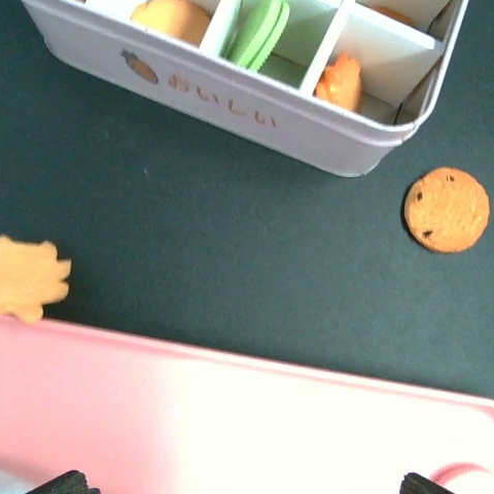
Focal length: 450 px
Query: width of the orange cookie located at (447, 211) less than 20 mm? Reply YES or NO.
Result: NO
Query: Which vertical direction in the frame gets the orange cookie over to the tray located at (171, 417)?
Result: down
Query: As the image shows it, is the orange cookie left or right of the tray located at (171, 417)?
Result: right
